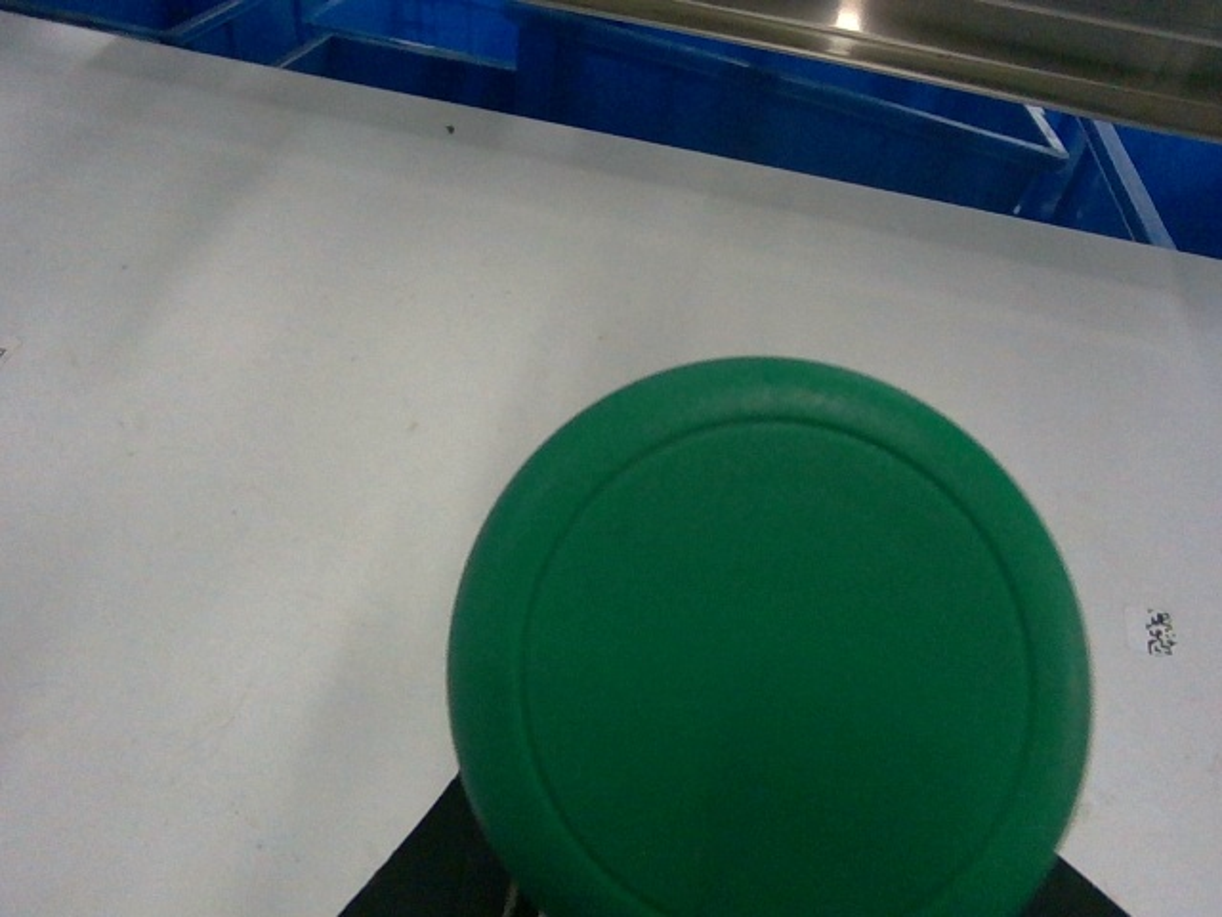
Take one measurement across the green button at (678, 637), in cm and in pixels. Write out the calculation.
True size ≈ 5.8 cm
Opposite edges: (449, 637), (1085, 637)
Size in the image = 1085 - 449 = 636 px
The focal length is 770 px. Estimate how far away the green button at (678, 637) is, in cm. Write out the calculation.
Distance from the camera = focal length × true size / size in the image = 770 × 5.8 / 636 = 7.0 cm
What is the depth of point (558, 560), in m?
0.07
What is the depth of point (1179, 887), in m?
0.23
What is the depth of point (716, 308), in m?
0.36
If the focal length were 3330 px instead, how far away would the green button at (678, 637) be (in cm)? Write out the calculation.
Distance from the camera = focal length × true size / size in the image = 3330 × 5.8 / 636 = 30.4 cm
